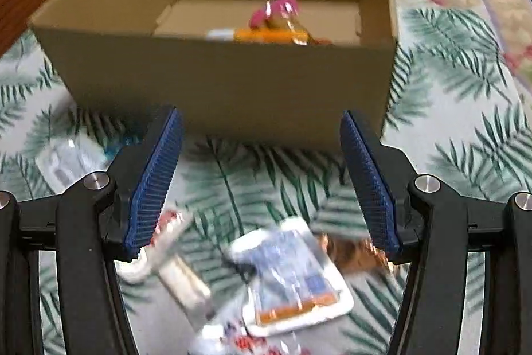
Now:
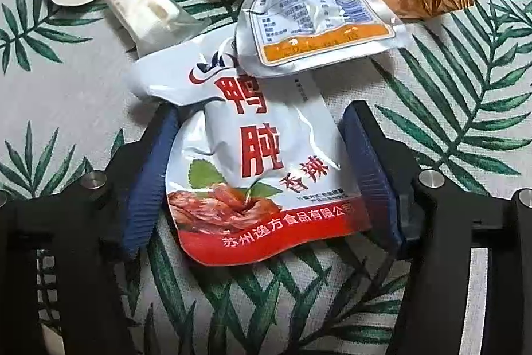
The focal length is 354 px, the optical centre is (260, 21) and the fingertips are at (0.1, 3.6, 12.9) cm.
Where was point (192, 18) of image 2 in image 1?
[220, 292]
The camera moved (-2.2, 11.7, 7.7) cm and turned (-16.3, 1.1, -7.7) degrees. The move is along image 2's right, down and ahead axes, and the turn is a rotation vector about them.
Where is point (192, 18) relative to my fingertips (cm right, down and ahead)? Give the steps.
Same point in image 1: (220, 292)
Lens distortion: too large to triangulate
Estimated depth ≈ 14.5 cm
Right of the camera = (x - centre x) * depth / focal length = (192 - 260) * 14.5 / 354 = -2.8 cm
Down from the camera = (y - centre y) * depth / focal length = (18 - 21) * 14.5 / 354 = -0.1 cm
From the fingertips = (right, down, depth) - fingertips = (-2.8, -0.1, 14.5) - (0.1, 3.6, 12.9) = (-2.9, -3.7, 1.6) cm
Between the fingers? no
